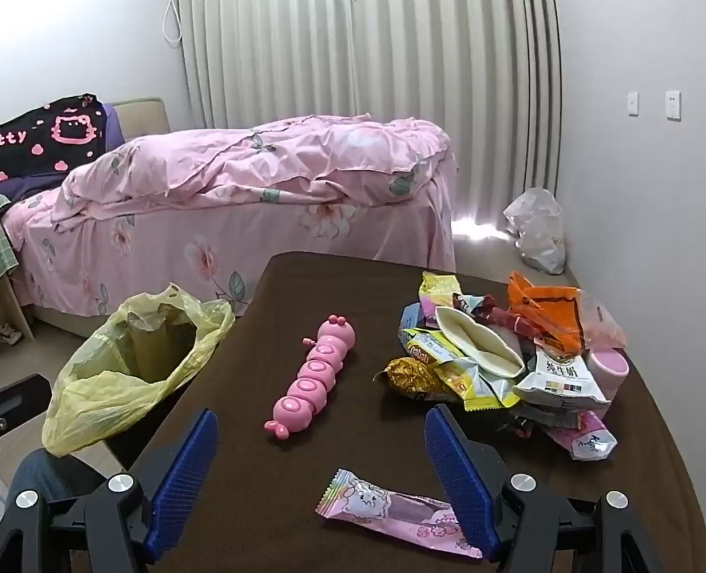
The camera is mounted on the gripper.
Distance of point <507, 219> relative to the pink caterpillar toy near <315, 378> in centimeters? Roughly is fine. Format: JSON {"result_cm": 185}
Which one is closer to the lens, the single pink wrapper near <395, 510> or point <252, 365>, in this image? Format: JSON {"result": "single pink wrapper near <395, 510>"}
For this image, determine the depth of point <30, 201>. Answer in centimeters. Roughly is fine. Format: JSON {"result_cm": 105}
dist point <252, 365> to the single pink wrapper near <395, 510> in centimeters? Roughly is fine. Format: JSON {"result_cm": 20}
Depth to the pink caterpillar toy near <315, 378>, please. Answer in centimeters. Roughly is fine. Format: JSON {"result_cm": 29}
